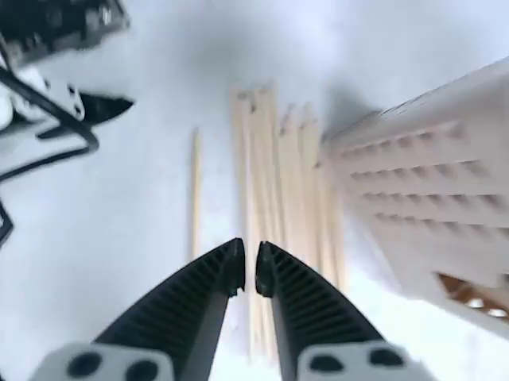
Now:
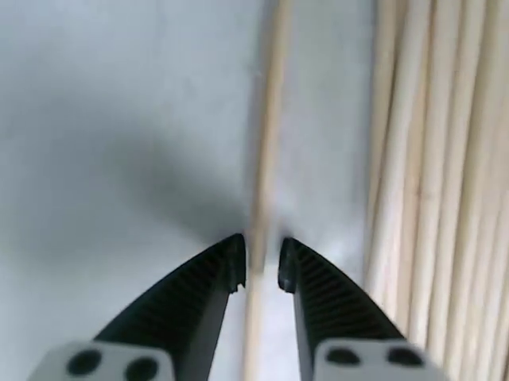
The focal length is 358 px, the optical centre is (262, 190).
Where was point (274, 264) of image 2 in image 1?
hidden
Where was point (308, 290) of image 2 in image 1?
on the gripper
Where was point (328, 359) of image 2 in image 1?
on the gripper
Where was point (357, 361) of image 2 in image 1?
on the gripper
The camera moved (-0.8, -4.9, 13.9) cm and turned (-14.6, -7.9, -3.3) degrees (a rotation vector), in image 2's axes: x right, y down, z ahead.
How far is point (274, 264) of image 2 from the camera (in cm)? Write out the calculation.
Same point in image 1: hidden, so can't triangulate
Estimated depth ≈ 14.4 cm
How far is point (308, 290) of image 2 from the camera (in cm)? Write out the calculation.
Same point in image 1: it moves with the camera, so can't triangulate
Estimated depth ≈ 10.3 cm
